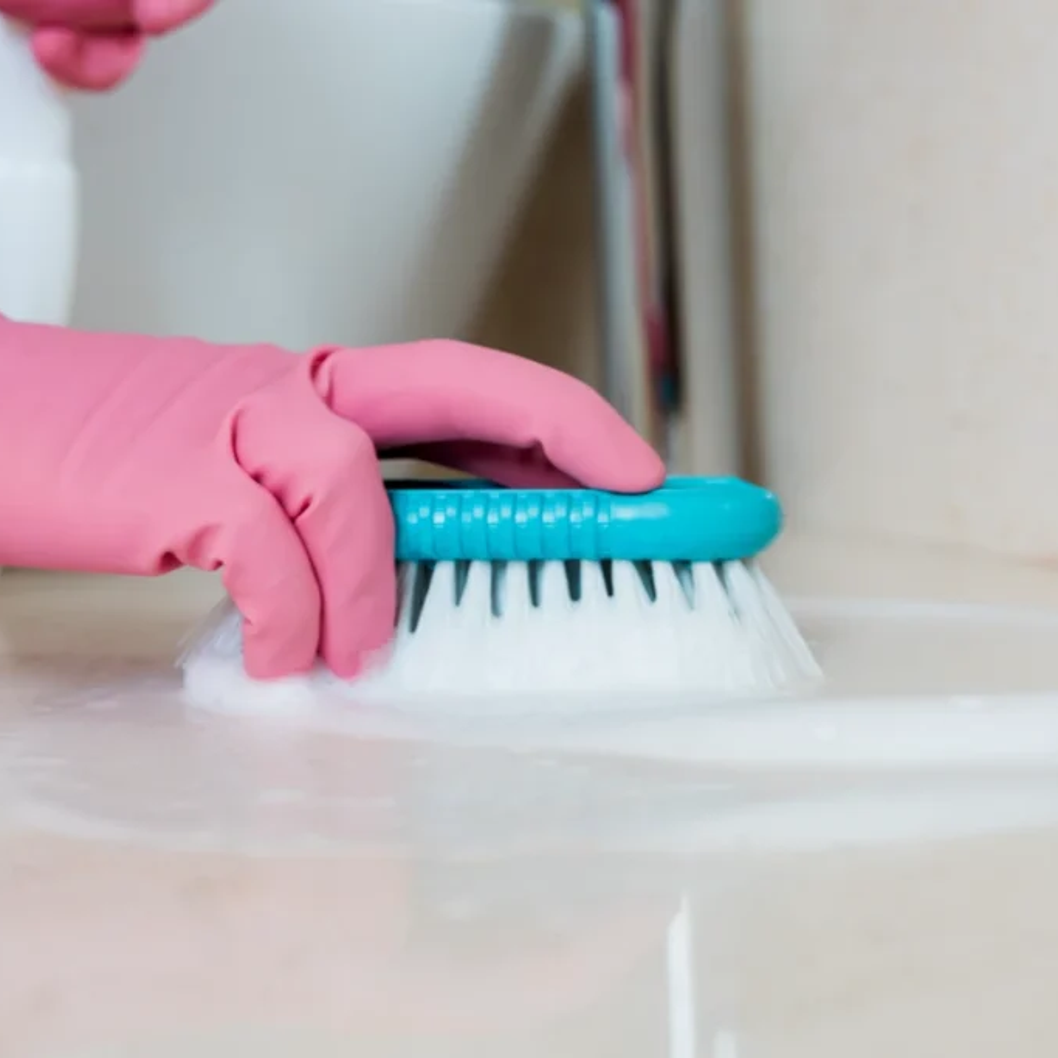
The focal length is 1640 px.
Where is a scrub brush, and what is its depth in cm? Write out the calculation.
Position in the image: (556, 601)
Endpoints: (191, 645), (767, 583)
Span in the image = √((767 − 191)² + (645 − 583)²) = 579 px
Actual span ≈ 13.5 cm
Depth = focal length × actual span / span in the image = 1640 × 13.5 / 579 = 38.2 cm
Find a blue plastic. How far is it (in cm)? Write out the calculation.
Position in the image: (583, 522)
Endpoints: (395, 522), (779, 522)
Span in the image = 779 − 395 = 384 px
Actual span ≈ 9.0 cm
Depth = focal length × actual span / span in the image = 1640 × 9.0 / 384 = 38.4 cm
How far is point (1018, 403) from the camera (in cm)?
50.8
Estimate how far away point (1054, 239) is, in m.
0.48
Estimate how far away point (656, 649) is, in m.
0.37
